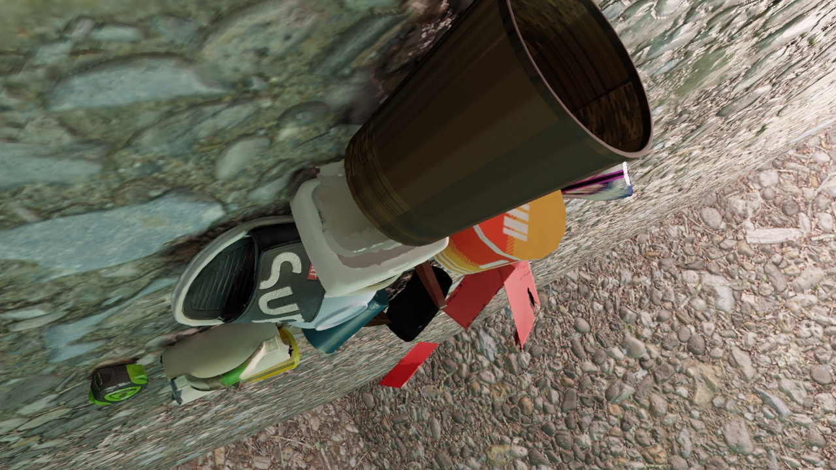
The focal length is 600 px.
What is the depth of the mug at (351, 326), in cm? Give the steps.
Opposite edges: (306, 339), (388, 298)
Real size ≈ 13.7 cm
Apparent size = √((388 − 306)² + (339 − 298)²) = 92 px
Distance = focal length × real size / apparent size = 600 × 13.7 / 92 = 89.3 cm
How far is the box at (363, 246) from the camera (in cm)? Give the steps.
Opposite edges: (324, 164), (390, 278)
Real size ≈ 10.4 cm
Apparent size = √((390 − 324)² + (278 − 164)²) = 132 px
Distance = focal length × real size / apparent size = 600 × 10.4 / 132 = 47.3 cm
